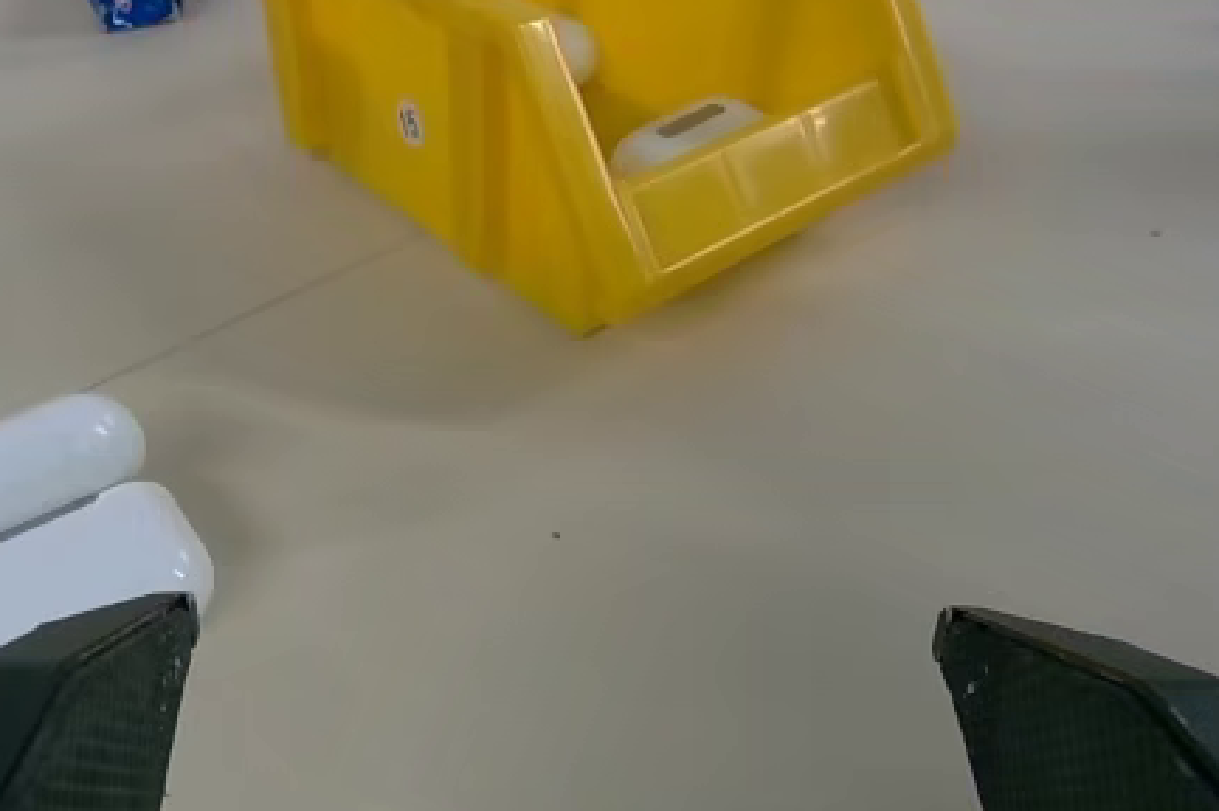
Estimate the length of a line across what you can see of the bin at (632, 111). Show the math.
Actual size ≈ 19.8 cm
Endpoints: (285, 111), (950, 111)
Size in pixels = 950 − 285 = 665 px
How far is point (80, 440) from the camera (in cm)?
23.3
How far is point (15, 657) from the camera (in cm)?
7.8
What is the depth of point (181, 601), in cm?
10.2
